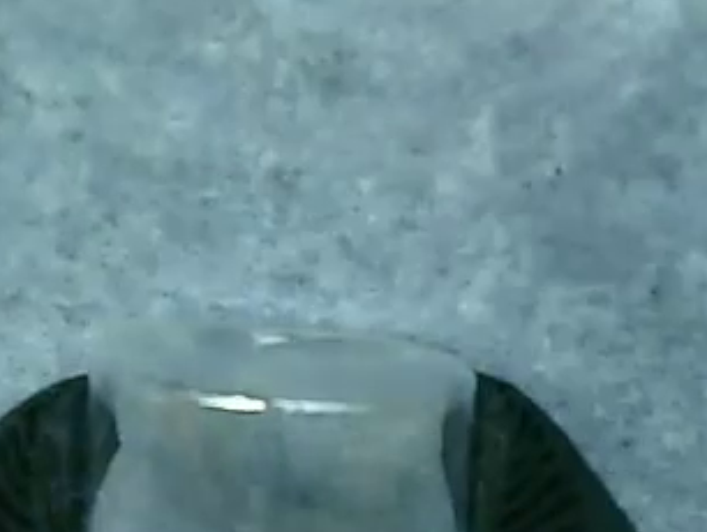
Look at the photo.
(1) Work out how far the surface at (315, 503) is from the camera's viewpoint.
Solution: approximately 13.0 cm
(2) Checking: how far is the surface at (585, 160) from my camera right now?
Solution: approximately 11.7 cm
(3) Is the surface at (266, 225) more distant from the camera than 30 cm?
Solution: no
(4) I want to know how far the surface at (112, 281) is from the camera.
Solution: approximately 12.6 cm
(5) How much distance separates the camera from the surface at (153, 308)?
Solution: approximately 12.8 cm
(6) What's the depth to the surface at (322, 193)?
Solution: approximately 12.0 cm
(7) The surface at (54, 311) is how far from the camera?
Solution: approximately 12.9 cm
